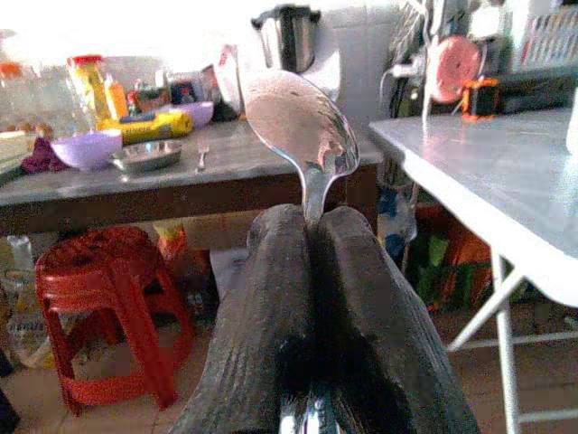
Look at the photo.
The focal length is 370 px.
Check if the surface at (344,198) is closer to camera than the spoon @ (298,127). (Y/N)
N
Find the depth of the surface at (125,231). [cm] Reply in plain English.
107.0 centimetres.
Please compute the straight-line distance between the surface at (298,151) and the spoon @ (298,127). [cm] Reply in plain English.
Looks like 0.9 centimetres.
